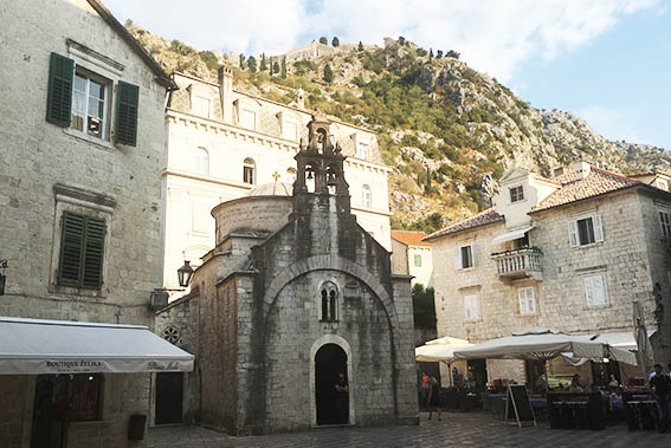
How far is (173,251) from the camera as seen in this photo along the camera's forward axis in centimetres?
3159

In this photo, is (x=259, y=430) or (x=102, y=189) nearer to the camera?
(x=102, y=189)

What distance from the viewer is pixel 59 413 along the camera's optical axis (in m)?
11.5

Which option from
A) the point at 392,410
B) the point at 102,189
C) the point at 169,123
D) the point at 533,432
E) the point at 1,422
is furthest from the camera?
the point at 169,123

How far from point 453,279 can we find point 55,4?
25445 millimetres

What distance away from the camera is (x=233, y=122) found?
3641 cm

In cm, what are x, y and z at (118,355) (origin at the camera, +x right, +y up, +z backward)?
(-410, -249, -1017)

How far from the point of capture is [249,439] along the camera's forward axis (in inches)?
637

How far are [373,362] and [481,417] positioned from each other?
18.8 ft

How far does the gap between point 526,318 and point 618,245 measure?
609cm

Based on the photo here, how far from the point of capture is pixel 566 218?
27443 mm

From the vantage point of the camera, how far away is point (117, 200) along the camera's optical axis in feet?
43.8

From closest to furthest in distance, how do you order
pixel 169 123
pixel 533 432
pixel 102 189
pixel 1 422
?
pixel 1 422 < pixel 102 189 < pixel 533 432 < pixel 169 123

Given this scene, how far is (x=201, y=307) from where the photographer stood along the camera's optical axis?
914 inches

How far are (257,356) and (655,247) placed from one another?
1880 centimetres

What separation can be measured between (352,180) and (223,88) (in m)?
11.7

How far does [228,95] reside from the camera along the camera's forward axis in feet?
120

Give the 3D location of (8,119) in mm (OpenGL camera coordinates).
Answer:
(-7013, 2234, -11611)

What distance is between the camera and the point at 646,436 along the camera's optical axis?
14.3 m

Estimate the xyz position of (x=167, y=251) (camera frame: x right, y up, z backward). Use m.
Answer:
(-9.76, -1.58, -31.30)

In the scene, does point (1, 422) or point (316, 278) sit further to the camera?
point (316, 278)

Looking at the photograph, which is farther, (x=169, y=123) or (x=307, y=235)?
(x=169, y=123)

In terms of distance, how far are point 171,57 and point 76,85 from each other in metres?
72.2
